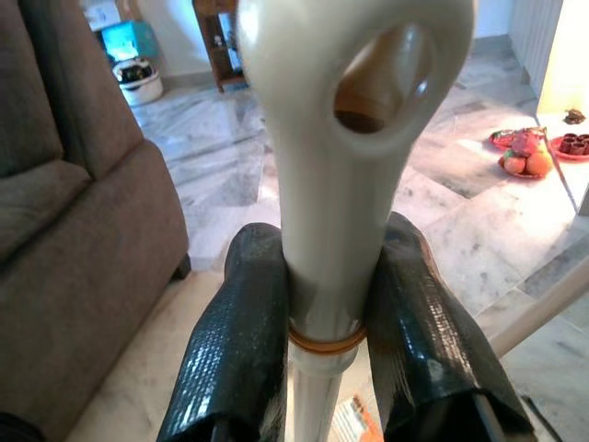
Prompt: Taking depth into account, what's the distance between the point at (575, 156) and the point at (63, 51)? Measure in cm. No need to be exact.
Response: 148 centimeters

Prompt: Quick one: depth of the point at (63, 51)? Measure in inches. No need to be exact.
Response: 31 inches

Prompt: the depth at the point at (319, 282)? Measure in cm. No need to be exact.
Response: 8 centimeters

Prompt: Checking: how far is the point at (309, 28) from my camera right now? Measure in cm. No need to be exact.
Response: 7 centimeters

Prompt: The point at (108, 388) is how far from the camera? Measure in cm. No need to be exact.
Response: 93 centimeters

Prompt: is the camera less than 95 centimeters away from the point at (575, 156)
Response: No

